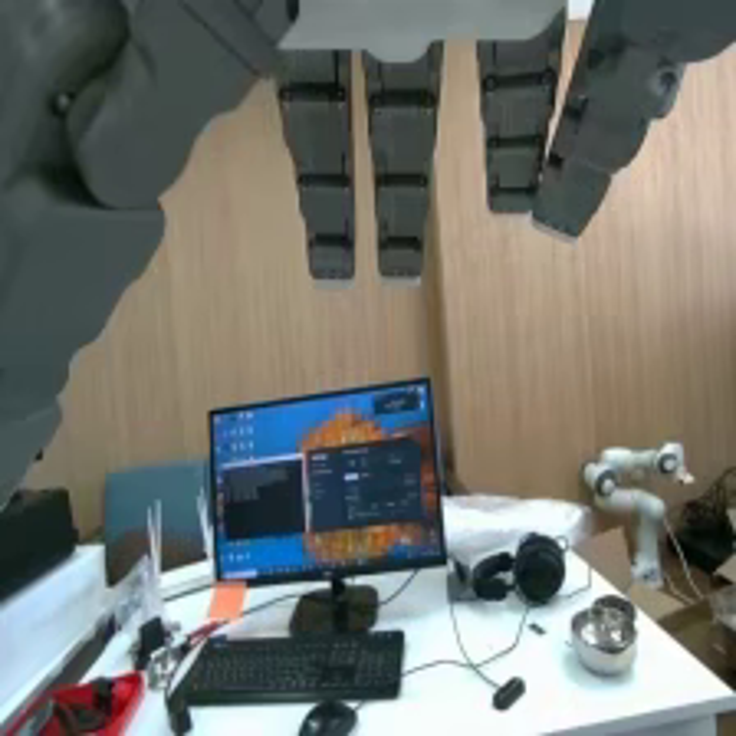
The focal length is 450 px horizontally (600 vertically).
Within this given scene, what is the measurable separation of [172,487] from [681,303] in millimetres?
3199

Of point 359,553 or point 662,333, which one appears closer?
point 359,553

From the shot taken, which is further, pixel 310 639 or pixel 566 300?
pixel 566 300

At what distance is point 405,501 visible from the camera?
1042 mm

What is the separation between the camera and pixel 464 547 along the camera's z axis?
1117 mm

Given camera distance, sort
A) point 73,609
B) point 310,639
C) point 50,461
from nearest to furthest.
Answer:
point 310,639 → point 73,609 → point 50,461

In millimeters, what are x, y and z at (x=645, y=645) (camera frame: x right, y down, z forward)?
(505, 390, 826)

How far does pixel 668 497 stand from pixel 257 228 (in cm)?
284.3

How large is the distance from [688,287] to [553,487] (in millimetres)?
1327

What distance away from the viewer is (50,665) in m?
1.06

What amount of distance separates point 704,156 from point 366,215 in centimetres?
221.0

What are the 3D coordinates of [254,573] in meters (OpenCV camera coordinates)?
(-0.280, 0.370, 1.064)

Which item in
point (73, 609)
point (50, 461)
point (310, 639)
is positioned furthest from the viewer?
point (50, 461)

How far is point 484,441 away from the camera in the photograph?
2.62 meters

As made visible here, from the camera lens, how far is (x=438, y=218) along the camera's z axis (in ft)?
8.73

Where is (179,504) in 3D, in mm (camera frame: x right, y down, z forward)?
(-1076, 578, 2490)

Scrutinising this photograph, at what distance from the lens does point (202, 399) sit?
270.4 centimetres

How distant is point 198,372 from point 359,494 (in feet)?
6.40

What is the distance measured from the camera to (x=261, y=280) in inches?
107.93

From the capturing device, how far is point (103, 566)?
1.28 meters

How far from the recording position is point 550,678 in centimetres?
78.5

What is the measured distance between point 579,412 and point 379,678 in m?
2.26

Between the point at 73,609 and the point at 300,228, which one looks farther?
the point at 300,228
